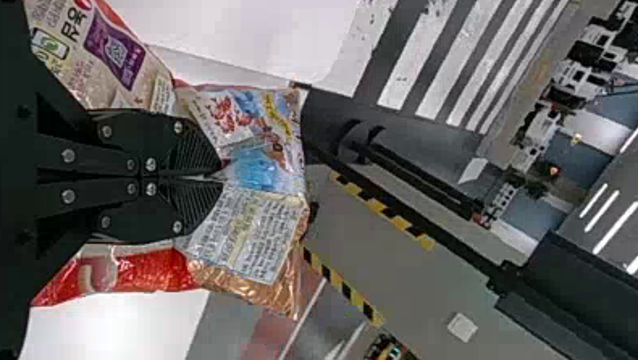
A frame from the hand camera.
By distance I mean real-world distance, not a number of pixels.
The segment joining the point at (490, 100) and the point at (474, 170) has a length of 2.48 metres.
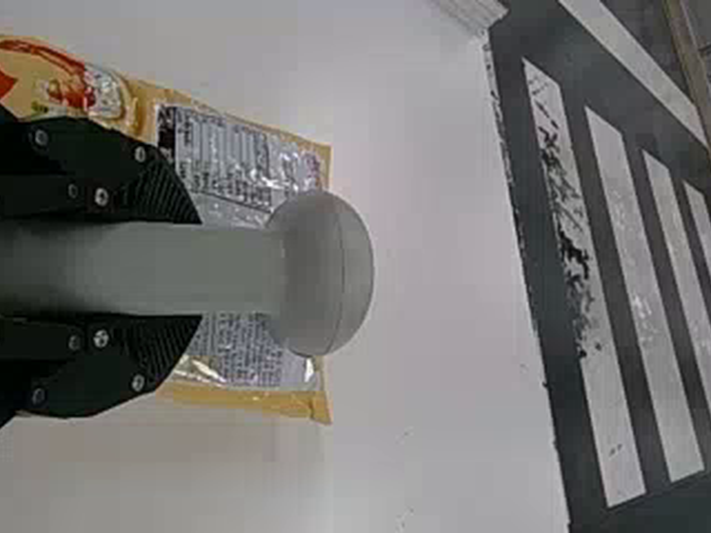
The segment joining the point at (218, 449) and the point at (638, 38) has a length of 5.59 metres.
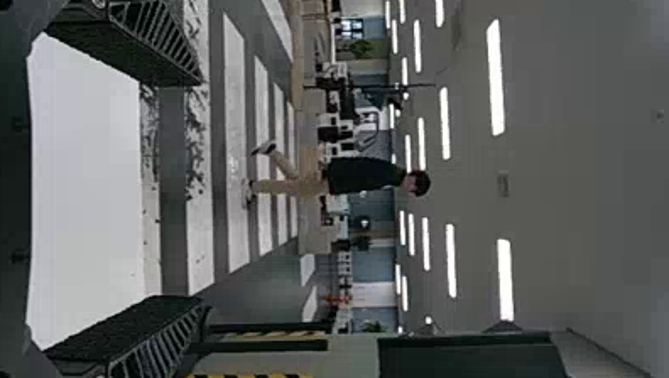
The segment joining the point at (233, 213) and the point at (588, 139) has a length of 2.80 metres.
